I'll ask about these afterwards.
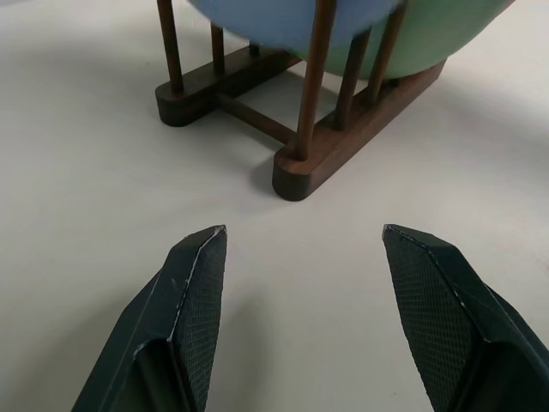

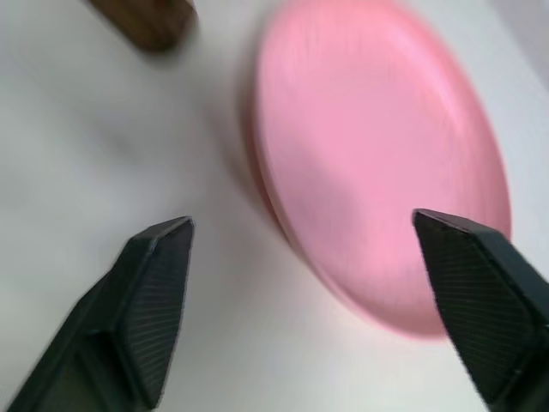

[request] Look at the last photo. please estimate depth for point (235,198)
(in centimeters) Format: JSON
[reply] {"answer_cm": 14.8}
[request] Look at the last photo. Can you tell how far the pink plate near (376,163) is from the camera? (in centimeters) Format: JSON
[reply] {"answer_cm": 20.2}
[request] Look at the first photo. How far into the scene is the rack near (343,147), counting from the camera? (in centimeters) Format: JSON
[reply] {"answer_cm": 19.6}
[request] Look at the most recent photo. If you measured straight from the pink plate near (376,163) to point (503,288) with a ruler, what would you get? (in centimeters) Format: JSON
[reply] {"answer_cm": 14.5}
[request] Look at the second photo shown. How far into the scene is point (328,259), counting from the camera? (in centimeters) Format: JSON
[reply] {"answer_cm": 16.2}
